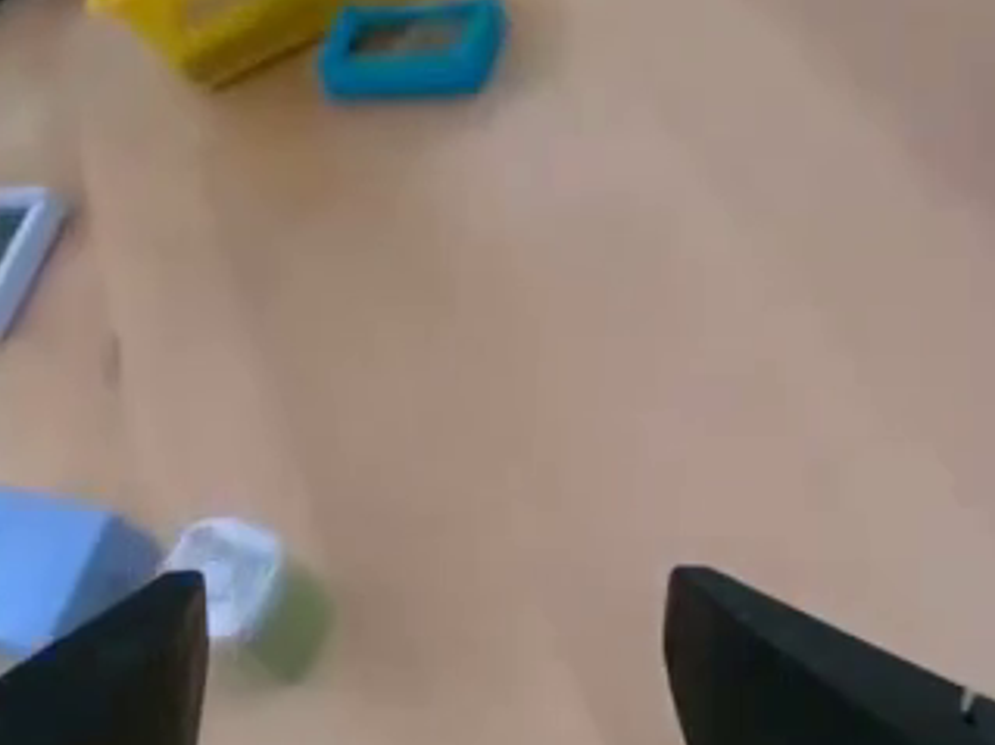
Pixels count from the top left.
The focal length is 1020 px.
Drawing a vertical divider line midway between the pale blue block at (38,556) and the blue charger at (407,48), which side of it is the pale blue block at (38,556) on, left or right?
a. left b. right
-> a
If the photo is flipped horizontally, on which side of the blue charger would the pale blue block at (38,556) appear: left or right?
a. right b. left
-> a
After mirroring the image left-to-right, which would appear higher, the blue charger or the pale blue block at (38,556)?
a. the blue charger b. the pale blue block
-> a
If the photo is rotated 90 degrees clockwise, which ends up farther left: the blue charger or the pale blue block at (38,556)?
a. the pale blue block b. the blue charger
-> a
